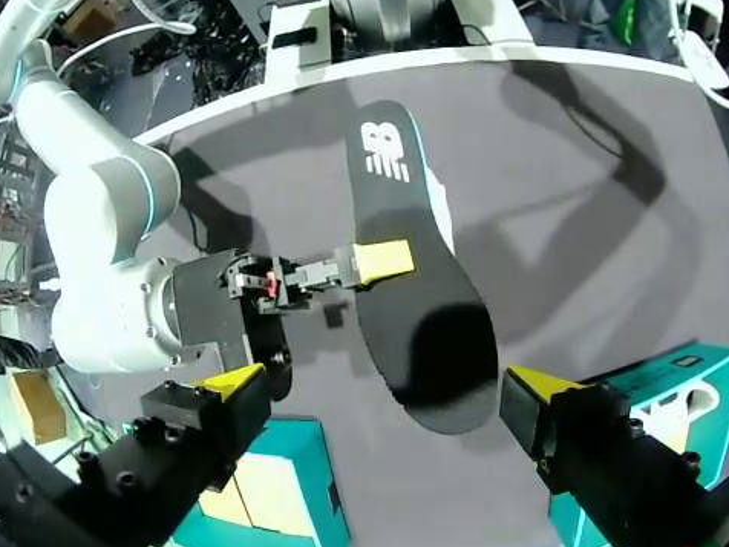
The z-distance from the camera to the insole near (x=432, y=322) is 8.6in.
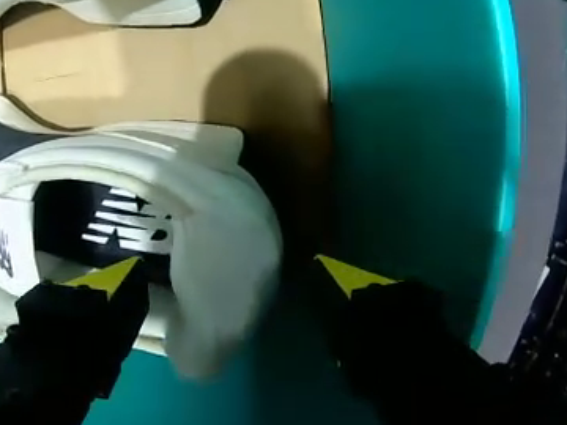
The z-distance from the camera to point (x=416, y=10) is 3.4in.
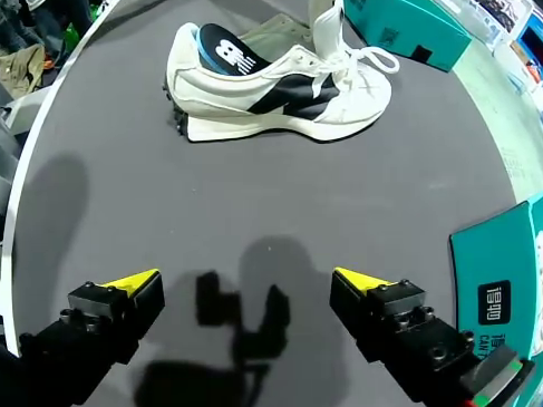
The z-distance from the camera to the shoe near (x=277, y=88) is 7.9in.
